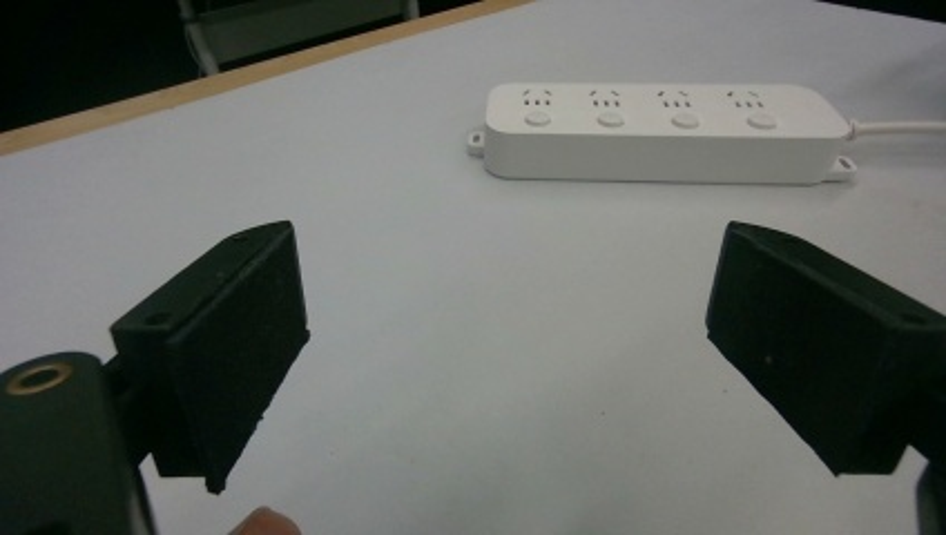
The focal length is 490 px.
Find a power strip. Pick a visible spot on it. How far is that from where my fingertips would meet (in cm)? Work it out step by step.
Where the fingertips would meet: pixel (516, 276), depth: about 11.2 cm
Power strip: pixel (717, 134), depth: about 26.9 cm
Forward = object depth - fingertip depth = 26.9 - 11.2 = 15.7 cm
Right of the fingertips: about 12.6 cm
Down from the fingertips: about -7.6 cm
Total distance = sqrt(forward^2 + right^2 + down^2) = sqrt(15.7^2 + 12.6^2 + (-7.6)^2) = 21.5 cm
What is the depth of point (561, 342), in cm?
21.0
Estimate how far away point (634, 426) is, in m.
0.179
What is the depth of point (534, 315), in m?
0.221
